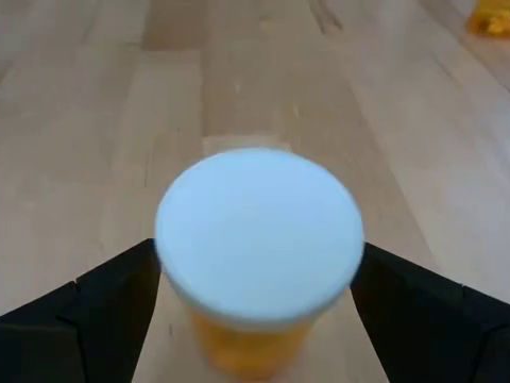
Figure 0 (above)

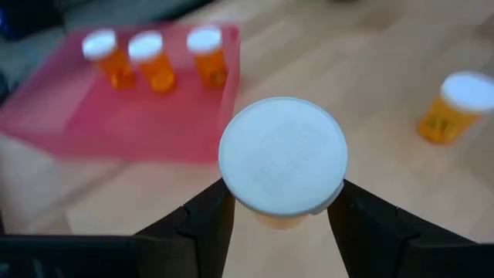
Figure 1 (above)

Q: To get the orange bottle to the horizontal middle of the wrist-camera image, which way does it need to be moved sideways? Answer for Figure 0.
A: left
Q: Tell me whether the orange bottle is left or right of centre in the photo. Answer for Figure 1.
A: left
